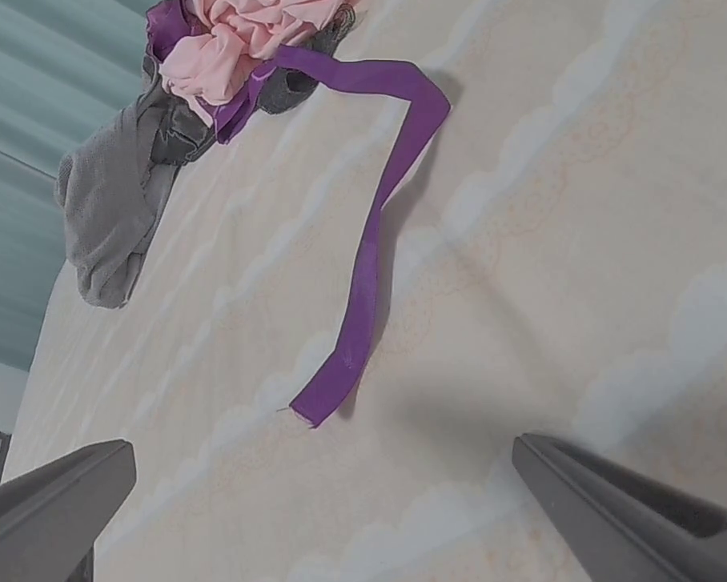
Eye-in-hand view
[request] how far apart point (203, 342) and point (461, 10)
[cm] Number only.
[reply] 22.9
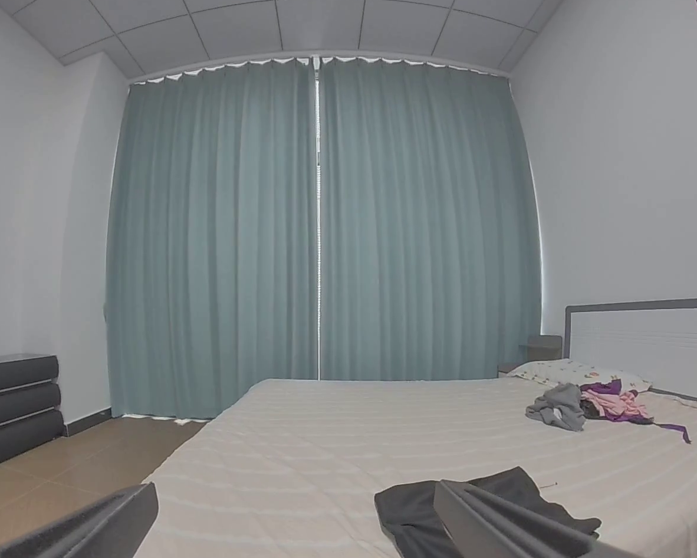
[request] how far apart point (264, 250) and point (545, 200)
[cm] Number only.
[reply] 211.1
